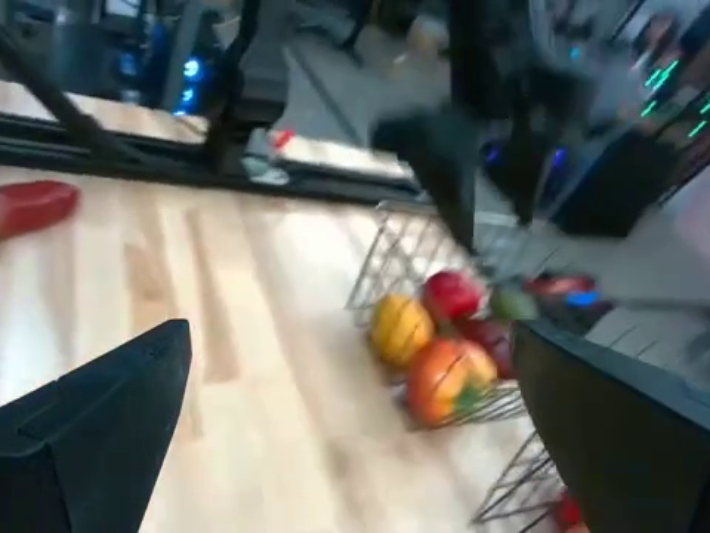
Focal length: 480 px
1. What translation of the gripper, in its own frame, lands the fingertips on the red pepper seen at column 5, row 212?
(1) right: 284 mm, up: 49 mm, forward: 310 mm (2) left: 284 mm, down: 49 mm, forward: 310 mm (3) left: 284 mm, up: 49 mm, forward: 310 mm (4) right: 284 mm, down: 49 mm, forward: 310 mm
2
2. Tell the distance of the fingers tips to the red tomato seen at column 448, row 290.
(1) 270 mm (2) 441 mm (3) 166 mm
2
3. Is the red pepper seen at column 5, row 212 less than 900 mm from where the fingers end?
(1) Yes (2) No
1
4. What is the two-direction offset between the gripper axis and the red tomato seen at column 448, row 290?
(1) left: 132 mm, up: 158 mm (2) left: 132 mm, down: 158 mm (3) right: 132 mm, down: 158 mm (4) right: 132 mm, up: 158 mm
3
